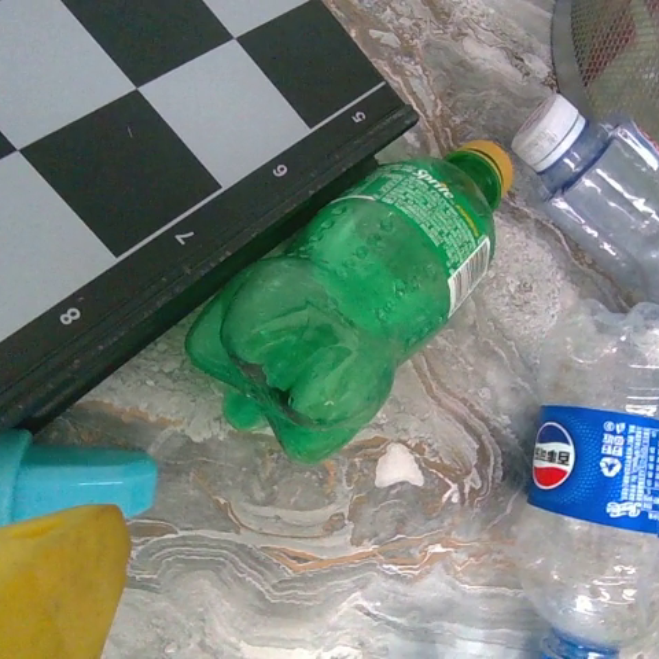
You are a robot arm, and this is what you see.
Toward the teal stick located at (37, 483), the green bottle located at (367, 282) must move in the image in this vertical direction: down.
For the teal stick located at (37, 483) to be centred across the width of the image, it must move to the right.
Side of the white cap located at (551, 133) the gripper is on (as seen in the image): left
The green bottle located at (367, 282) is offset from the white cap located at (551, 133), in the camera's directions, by 79 mm to the left, 74 mm down and 83 mm back.
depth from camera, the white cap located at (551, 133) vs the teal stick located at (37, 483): farther
